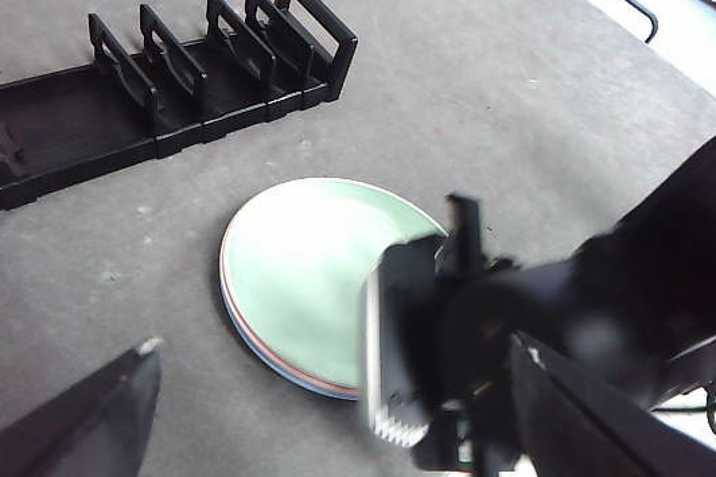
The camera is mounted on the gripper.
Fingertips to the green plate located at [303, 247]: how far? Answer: 15.8in.
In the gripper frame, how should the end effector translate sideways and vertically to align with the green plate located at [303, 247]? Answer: 1.1in to the left, 5.6in down.
